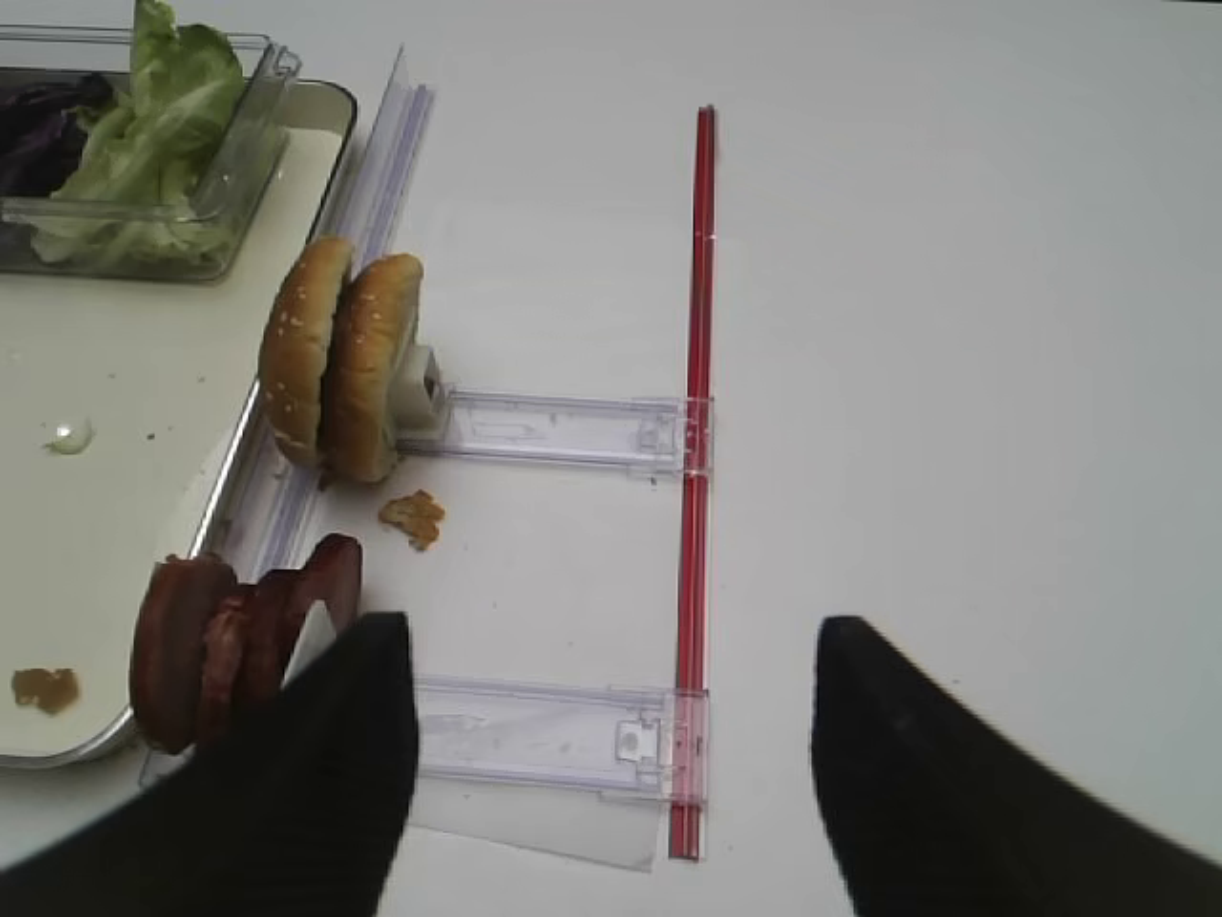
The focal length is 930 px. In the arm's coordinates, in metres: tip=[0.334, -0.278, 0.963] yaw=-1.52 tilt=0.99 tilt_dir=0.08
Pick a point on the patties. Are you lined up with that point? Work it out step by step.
Patties: pixel (212, 640)
Spot straight below the gripper: (628, 904)
Error right in the image ≈ -0.108 m
Error up in the image ≈ 0.055 m
Image right, in the arm's axes = (cos(yaw), sin(yaw)) = (cos(-1.52), sin(-1.52)) = (0.051, -0.999)
Image up, in the arm's axes = (-sin(yaw), cos(yaw)) = (0.999, 0.051)
Move = error right × image right + error up × image up = -0.108 × (0.051, -0.999) + 0.055 × (0.999, 0.051) = (0.049, 0.111) m
Goal = tip + move = (0.334, -0.278) + (0.049, 0.111) = (0.383, -0.167) m
Length of the move = √(0.049² + 0.111²) = 0.121 m
Lined up (within 0.02 m)? 0.121 ≥ 0.02, so no
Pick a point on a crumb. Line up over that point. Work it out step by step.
Crumb: pixel (411, 516)
Spot straight below the gripper: (628, 904)
Error right in the image ≈ -0.075 m
Error up in the image ≈ 0.121 m
Image right, in the arm's axes = (cos(yaw), sin(yaw)) = (cos(-1.52), sin(-1.52)) = (0.051, -0.999)
Image up, in the arm's axes = (-sin(yaw), cos(yaw)) = (0.999, 0.051)
Move = error right × image right + error up × image up = -0.075 × (0.051, -0.999) + 0.121 × (0.999, 0.051) = (0.117, 0.081) m
Goal = tip + move = (0.334, -0.278) + (0.117, 0.081) = (0.451, -0.197) m
Length of the move = √(0.117² + 0.081²) = 0.142 m
Lined up before the move (within 0.02 m)? 0.142 ≥ 0.02, so no
